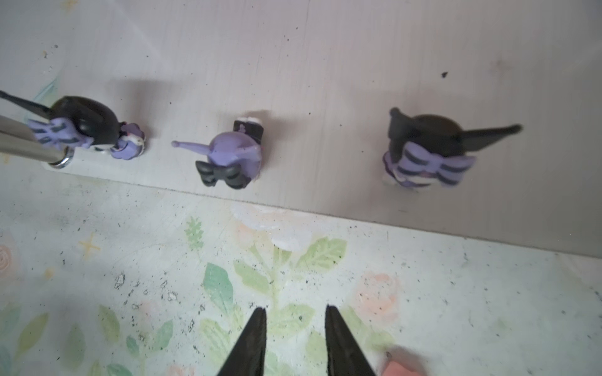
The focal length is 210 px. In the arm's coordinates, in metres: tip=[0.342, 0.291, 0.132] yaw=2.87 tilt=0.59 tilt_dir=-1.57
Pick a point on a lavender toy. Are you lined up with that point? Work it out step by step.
Lavender toy: pixel (233, 152)
Where the gripper would land: (314, 264)
Gap right in the picture ≈ -0.040 m
Gap up in the picture ≈ 0.079 m
Picture right, in the arm's axes = (cos(yaw), sin(yaw)) = (cos(2.87), sin(2.87)) = (-0.963, 0.268)
Picture up, in the arm's axes = (-sin(yaw), cos(yaw)) = (-0.268, -0.963)
Move = gap right × picture right + gap up × picture up = -0.040 × (-0.963, 0.268) + 0.079 × (-0.268, -0.963) = (0.017, -0.087) m
Target = tip + move = (0.342, 0.291) + (0.017, -0.087) = (0.359, 0.204) m
Length of the move = √(0.017² + (-0.087)²) = 0.089 m
Lined up (within 0.02 m)? 0.089 ≥ 0.02, so no
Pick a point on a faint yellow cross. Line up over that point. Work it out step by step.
Faint yellow cross: pixel (88, 247)
Where the gripper would land: (314, 264)
Gap right in the picture ≈ -0.275 m
Gap up in the picture ≈ 0.014 m
Picture right, in the arm's axes = (cos(yaw), sin(yaw)) = (cos(2.87), sin(2.87)) = (-0.963, 0.268)
Picture up, in the arm's axes = (-sin(yaw), cos(yaw)) = (-0.268, -0.963)
Move = gap right × picture right + gap up × picture up = -0.275 × (-0.963, 0.268) + 0.014 × (-0.268, -0.963) = (0.261, -0.087) m
Target = tip + move = (0.342, 0.291) + (0.261, -0.087) = (0.603, 0.204) m
Length of the move = √(0.261² + (-0.087)²) = 0.275 m
Lined up already (within 0.02 m)? 0.275 ≥ 0.02, so no
